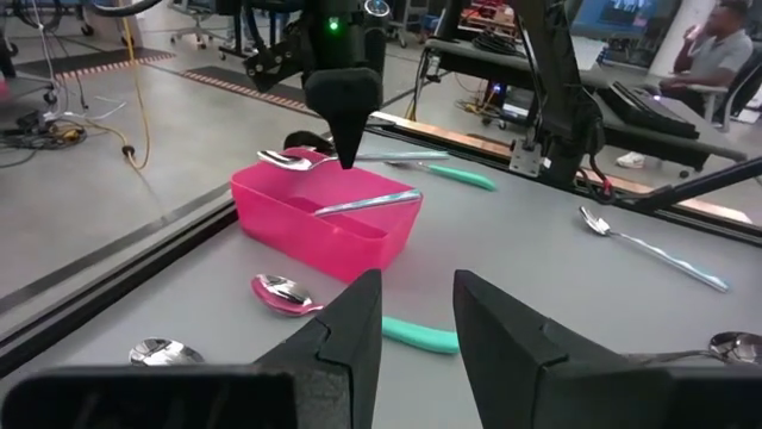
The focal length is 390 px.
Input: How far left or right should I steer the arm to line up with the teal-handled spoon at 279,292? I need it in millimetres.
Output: left by 105 mm
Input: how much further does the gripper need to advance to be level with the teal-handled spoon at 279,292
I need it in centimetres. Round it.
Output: 20 cm
